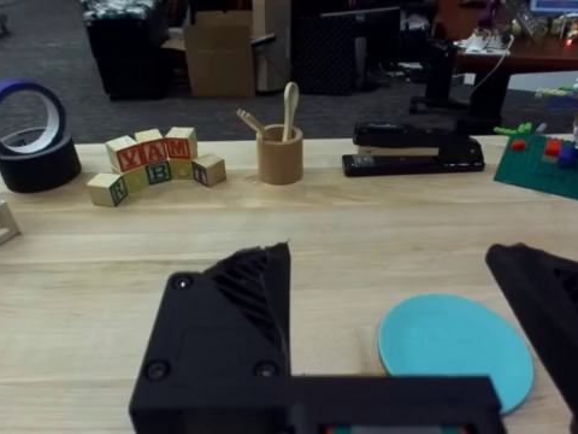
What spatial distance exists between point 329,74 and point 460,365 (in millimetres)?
3023

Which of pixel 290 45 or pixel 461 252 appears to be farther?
pixel 290 45

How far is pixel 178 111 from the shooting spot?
118.68 inches

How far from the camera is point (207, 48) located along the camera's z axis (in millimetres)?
2974

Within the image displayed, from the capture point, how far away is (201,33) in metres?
2.914

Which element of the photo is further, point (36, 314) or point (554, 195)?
point (554, 195)

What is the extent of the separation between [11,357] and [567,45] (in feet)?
5.456

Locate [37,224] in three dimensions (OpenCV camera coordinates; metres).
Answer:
(-0.287, 0.009, 0.502)

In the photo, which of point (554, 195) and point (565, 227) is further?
point (554, 195)

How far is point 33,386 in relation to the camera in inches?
13.12

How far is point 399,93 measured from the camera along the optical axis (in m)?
3.196

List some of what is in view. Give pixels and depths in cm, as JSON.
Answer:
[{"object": "blue plate", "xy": [456, 351], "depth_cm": 34.6}]

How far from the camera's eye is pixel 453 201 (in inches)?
20.60

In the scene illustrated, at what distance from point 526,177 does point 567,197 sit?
5.3 cm

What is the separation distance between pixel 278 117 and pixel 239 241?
2489 millimetres

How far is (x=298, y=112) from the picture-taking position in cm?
294.9

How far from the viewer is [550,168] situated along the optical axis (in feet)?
1.884

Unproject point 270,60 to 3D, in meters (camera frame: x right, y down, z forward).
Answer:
(-0.129, -1.088, 3.074)
